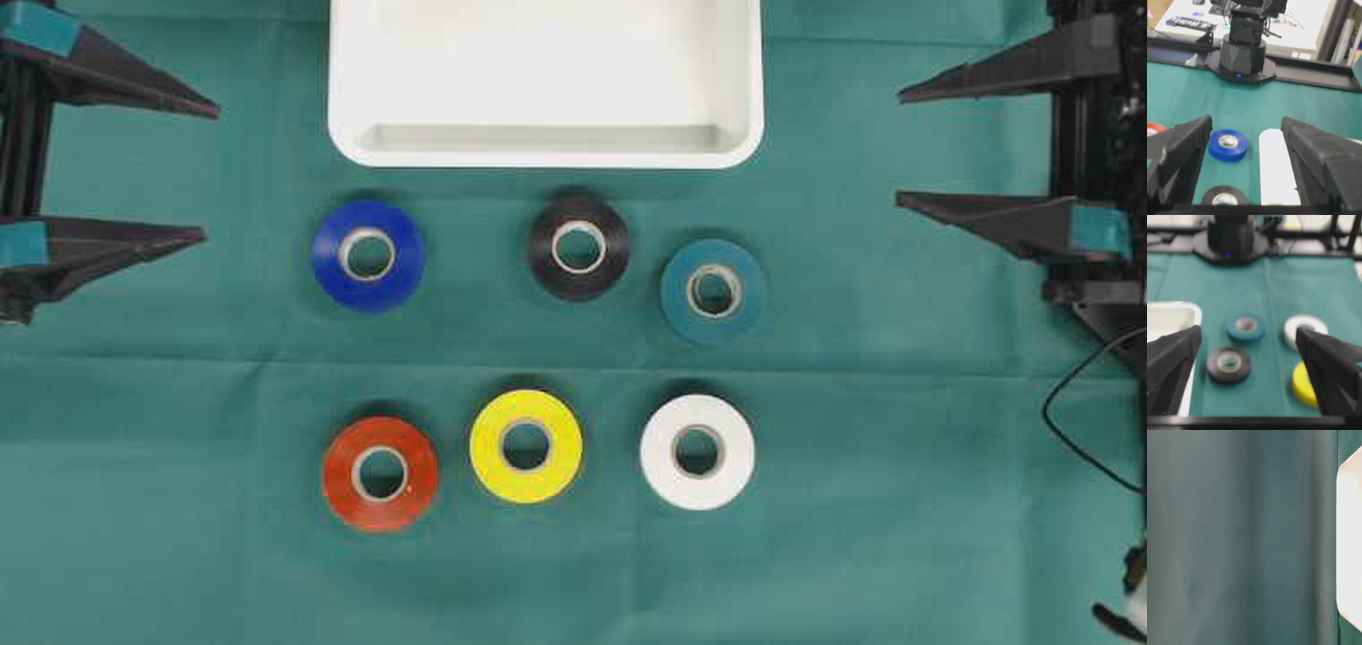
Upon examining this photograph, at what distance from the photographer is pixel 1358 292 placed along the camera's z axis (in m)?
0.68

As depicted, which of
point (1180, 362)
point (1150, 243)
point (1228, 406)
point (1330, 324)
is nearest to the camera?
point (1180, 362)

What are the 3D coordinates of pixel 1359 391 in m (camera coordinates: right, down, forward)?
(0.034, 0.022, 0.094)

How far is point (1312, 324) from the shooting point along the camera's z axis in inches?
21.20

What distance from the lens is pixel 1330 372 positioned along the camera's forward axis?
12.1 centimetres

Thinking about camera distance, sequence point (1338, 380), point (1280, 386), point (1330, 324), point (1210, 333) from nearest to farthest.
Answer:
point (1338, 380)
point (1280, 386)
point (1210, 333)
point (1330, 324)

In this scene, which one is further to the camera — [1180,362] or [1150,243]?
[1150,243]

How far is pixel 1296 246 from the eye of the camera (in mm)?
862

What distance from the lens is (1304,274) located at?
0.73m

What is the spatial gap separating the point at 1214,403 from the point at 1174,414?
0.940 ft

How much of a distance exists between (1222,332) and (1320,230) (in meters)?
0.58

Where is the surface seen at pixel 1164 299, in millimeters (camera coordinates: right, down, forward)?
(-192, -49, 604)

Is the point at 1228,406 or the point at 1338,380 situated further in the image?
the point at 1228,406

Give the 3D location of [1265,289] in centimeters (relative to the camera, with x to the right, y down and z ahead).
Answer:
(2.6, -7.7, 66.1)

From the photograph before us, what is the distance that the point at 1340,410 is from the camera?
124 millimetres

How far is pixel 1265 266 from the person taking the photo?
0.75 metres

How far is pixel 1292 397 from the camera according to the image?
0.42 metres

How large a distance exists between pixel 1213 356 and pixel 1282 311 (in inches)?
7.92

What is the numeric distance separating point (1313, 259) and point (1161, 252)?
0.43m

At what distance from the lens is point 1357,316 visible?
601 millimetres

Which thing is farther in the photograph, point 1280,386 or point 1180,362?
point 1280,386

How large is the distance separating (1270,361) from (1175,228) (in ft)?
2.00

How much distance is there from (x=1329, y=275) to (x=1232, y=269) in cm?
25.1
